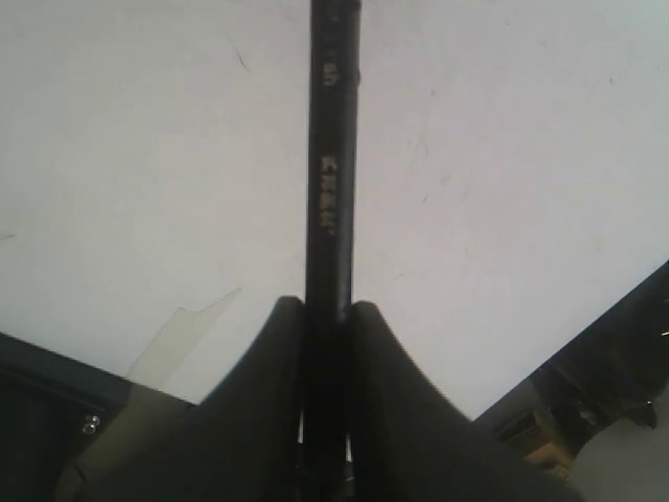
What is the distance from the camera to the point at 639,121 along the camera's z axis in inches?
9.98

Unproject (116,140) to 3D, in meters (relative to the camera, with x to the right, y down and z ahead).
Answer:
(-0.090, -0.037, 0.215)

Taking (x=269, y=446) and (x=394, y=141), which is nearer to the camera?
(x=269, y=446)

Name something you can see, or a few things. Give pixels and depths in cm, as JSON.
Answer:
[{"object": "black handle", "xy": [332, 157], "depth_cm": 10.0}]

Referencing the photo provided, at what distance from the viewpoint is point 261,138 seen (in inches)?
8.83

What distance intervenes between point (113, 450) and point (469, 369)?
0.22 metres

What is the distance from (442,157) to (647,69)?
3.97 inches

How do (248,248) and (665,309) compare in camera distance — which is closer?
(248,248)

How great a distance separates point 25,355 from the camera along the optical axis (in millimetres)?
258

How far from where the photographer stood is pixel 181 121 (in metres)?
0.21

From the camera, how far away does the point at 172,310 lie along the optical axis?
0.27 meters

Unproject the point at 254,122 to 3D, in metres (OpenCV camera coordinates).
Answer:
(-0.034, -0.045, 0.220)

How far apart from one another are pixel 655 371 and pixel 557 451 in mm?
892

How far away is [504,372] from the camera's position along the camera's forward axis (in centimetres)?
33.8

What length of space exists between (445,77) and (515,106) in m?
0.04

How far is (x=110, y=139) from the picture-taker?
214 mm

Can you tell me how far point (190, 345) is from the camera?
278mm

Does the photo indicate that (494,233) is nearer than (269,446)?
No
